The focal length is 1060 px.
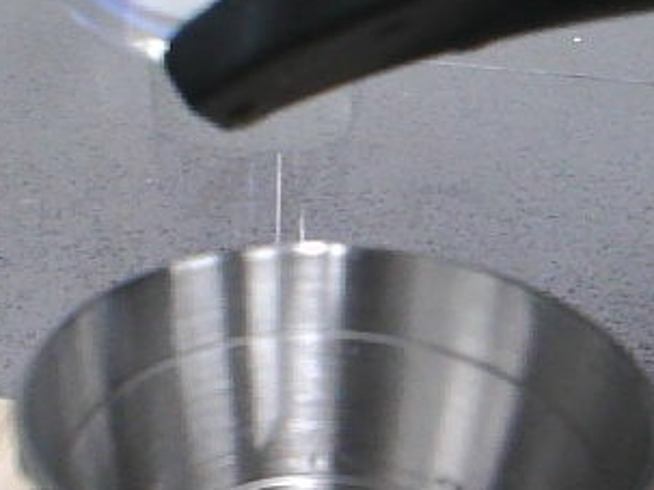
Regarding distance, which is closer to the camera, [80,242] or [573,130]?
[80,242]

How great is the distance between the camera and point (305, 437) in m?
0.10

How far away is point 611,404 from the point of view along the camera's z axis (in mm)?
84

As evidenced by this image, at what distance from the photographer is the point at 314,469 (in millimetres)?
105

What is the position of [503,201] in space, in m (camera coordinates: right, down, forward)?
(0.089, -0.022, 0.537)

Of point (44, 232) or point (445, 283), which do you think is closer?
point (445, 283)

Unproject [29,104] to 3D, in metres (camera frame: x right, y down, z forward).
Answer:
(-0.173, -0.081, 0.619)

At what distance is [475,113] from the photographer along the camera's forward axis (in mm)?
658

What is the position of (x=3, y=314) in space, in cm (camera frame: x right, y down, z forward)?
(-12.5, 2.7, 40.9)

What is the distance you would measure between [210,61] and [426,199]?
452mm

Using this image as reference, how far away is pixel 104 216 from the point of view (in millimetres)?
492

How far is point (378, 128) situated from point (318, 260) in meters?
0.53

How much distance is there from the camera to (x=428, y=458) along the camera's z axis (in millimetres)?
102

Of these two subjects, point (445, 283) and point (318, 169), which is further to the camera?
point (318, 169)

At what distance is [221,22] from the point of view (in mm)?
83

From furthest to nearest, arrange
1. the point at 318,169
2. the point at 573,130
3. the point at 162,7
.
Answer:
the point at 573,130, the point at 318,169, the point at 162,7

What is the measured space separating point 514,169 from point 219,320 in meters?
0.50

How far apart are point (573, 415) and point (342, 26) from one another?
0.04 metres

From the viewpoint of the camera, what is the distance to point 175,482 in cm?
10.0

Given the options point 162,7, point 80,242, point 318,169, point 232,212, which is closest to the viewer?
point 162,7

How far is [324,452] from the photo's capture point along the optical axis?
105 millimetres
